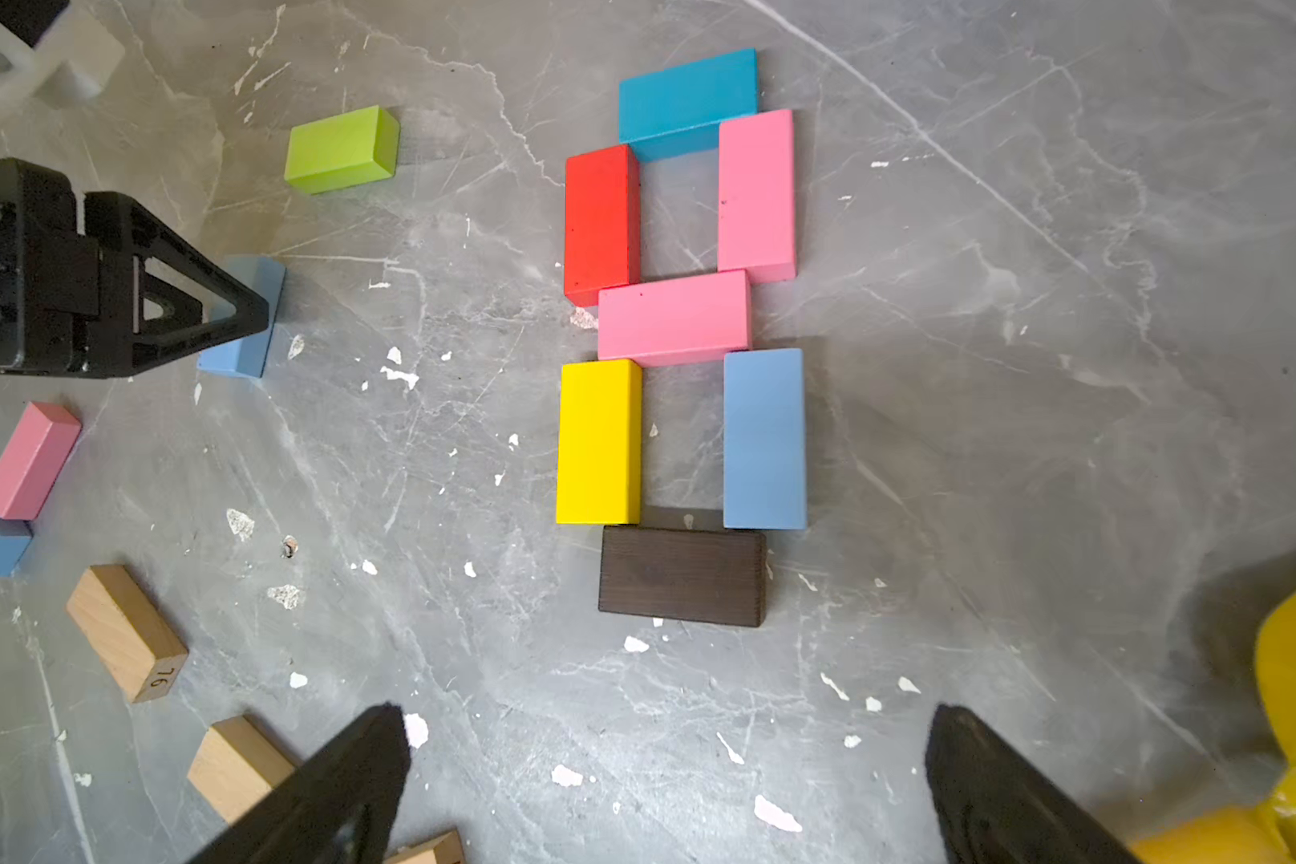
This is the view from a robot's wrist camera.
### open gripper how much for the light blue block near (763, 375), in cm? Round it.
3 cm

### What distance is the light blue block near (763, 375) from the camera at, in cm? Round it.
19 cm

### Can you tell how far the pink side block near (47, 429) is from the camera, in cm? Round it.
31 cm

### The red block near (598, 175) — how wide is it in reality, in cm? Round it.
3 cm

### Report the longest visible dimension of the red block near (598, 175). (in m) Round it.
0.06 m

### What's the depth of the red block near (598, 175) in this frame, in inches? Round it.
9 in

